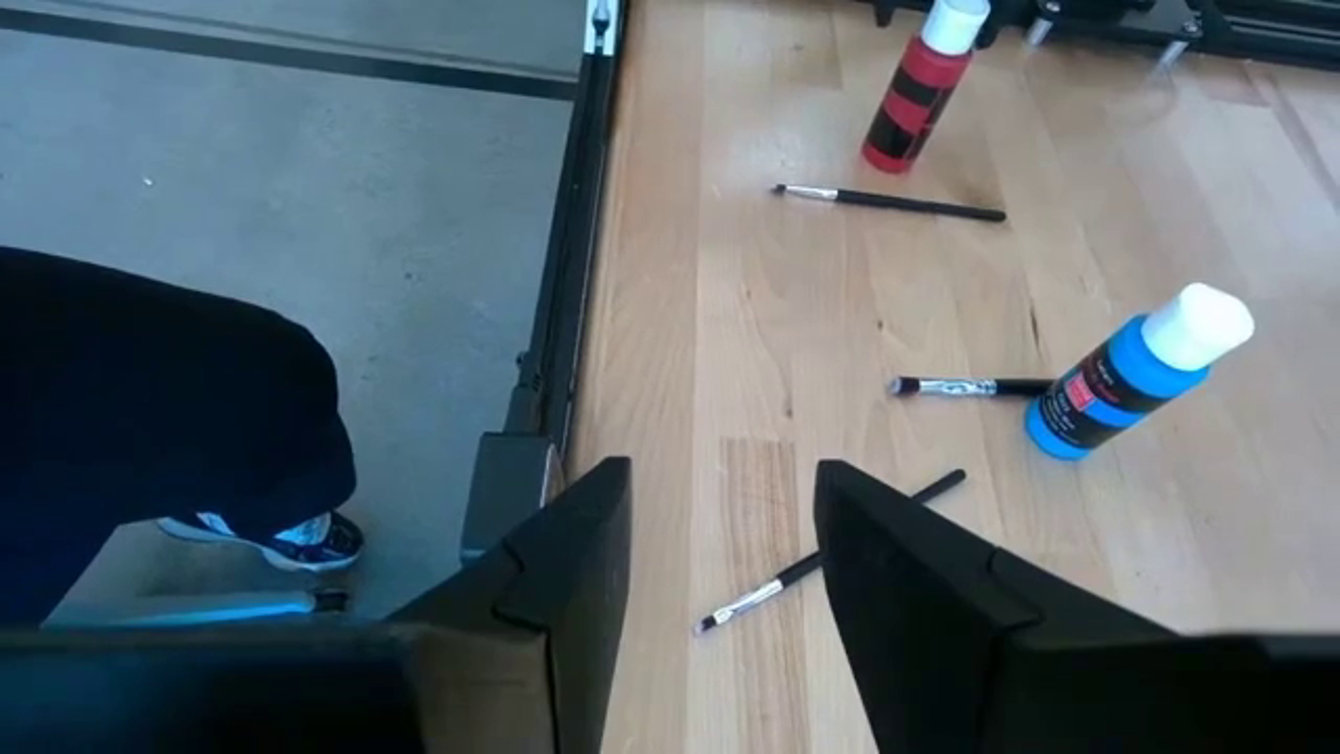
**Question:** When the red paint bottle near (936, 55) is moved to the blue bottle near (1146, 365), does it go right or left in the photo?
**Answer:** Right

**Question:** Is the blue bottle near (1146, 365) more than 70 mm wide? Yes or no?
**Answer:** No

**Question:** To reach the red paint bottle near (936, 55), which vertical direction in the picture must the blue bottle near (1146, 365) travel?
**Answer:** Up

